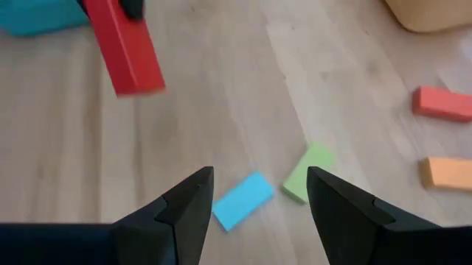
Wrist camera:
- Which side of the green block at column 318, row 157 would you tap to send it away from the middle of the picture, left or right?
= left
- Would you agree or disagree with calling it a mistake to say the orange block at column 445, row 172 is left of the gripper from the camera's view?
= agree
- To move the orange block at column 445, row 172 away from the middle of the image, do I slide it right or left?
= right
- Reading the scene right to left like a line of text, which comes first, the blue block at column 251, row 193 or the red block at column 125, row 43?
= the blue block
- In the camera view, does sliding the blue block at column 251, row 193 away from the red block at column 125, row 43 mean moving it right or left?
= right
